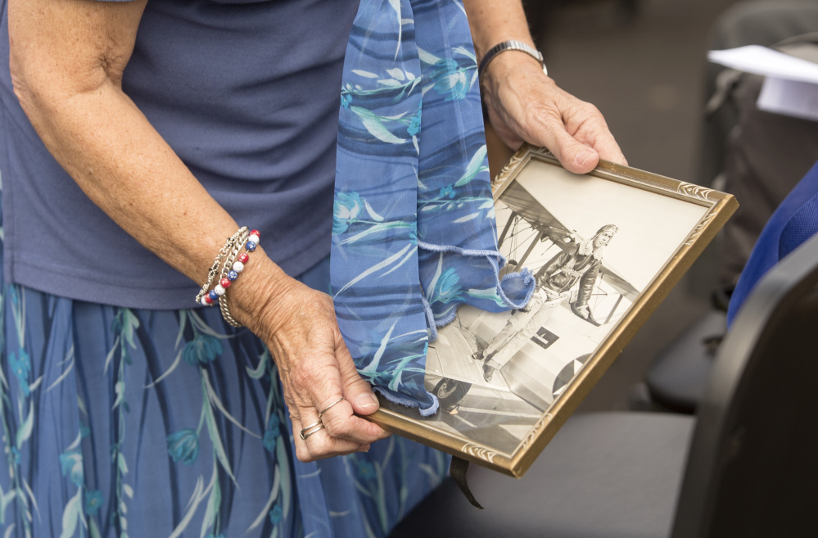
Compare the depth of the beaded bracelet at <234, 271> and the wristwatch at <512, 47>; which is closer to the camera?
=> The beaded bracelet is nearer the lens.
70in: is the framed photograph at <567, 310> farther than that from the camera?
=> no
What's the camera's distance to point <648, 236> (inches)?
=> It's about 28.9in away.
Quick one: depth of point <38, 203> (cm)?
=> The camera is 82.9cm from point <38, 203>.
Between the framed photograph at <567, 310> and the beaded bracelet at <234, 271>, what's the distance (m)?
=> Just about 0.243m.
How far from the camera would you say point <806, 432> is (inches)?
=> Around 23.4in.
